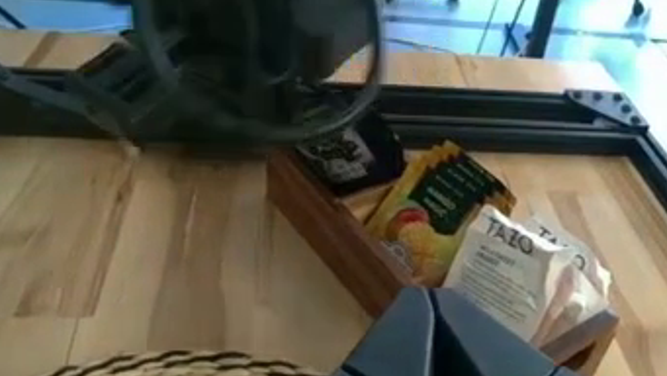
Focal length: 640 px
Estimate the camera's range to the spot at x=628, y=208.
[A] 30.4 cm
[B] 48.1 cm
B
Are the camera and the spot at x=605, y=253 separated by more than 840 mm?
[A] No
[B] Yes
A
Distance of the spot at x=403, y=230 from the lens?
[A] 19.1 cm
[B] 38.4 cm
B
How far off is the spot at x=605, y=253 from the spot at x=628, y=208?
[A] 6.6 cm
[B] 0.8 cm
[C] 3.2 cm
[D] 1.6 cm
A
